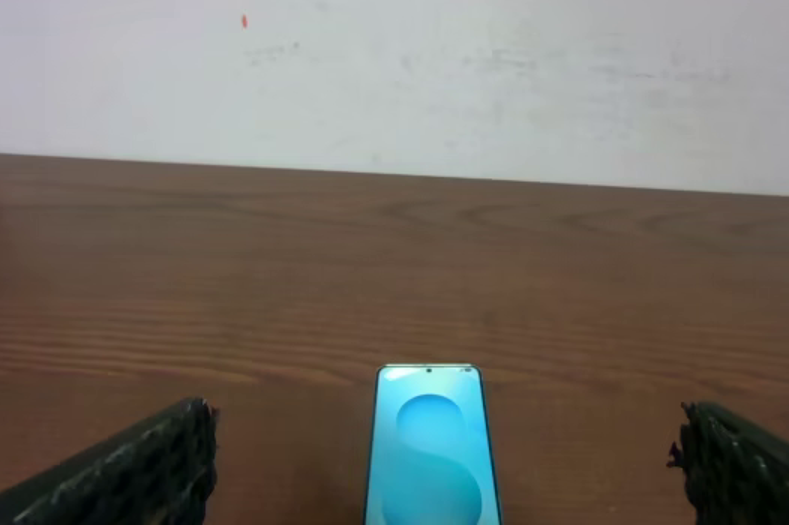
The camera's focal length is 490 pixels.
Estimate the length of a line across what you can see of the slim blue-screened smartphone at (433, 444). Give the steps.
True span: about 6.7 cm
Edges: (372, 444), (489, 444)
Span in the image = 489 - 372 = 117 px
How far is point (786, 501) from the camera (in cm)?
6.8
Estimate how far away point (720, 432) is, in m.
0.083
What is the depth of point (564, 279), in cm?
44.3
